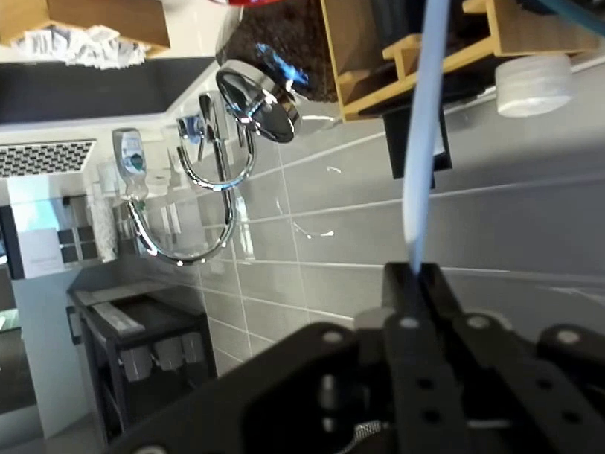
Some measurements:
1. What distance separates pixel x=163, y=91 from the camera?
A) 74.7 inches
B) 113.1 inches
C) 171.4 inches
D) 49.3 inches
D
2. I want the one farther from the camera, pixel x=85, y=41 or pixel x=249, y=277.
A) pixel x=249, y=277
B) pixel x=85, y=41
A
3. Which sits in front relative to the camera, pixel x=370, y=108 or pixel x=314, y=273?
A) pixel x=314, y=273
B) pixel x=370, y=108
B
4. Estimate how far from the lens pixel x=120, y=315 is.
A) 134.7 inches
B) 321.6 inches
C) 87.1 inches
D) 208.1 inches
C
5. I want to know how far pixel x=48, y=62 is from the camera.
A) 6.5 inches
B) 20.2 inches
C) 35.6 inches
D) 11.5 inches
C
